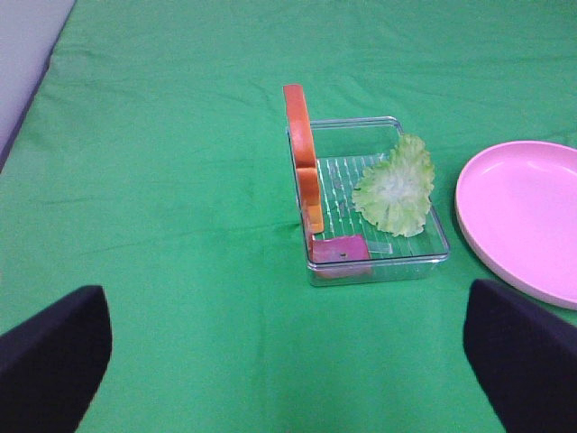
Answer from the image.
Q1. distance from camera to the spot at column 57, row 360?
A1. about 95mm

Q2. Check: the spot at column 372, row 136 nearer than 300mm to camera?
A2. no

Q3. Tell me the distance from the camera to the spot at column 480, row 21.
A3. about 754mm

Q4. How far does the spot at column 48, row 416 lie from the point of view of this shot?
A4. about 92mm

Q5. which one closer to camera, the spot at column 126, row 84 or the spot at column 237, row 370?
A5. the spot at column 237, row 370

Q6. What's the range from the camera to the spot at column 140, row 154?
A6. about 541mm

